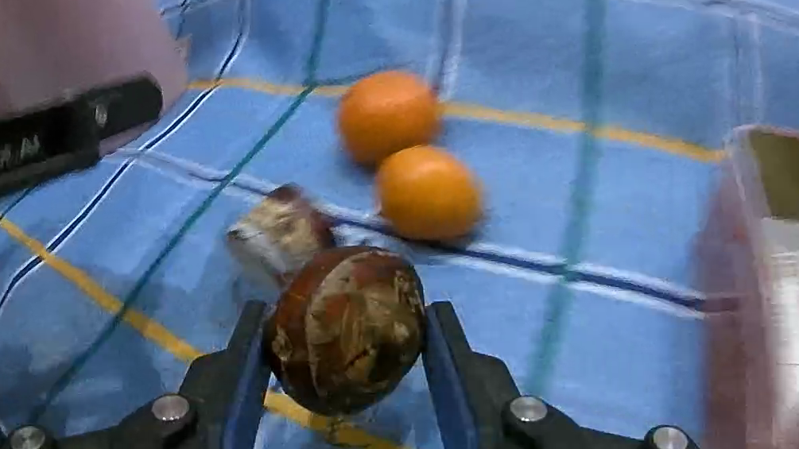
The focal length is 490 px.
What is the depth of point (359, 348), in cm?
10.0
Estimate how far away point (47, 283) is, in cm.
20.2
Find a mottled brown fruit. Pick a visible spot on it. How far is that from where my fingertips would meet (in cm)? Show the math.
Where the fingertips would meet: at (347, 323), depth ~ 12.9 cm
Mottled brown fruit: at (345, 328), depth ~ 10.1 cm
Forward = object depth - fingertip depth = 10.1 - 12.9 = -2.8 cm
Right of the fingertips ~ -0.1 cm
Down from the fingertips ~ -0.7 cm
Straight-line distance = sqrt(forward**2 + right**2 + down**2) = sqrt((-2.8)**2 + (-0.1)**2 + (-0.7)**2) = 2.9 cm
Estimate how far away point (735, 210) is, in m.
0.117
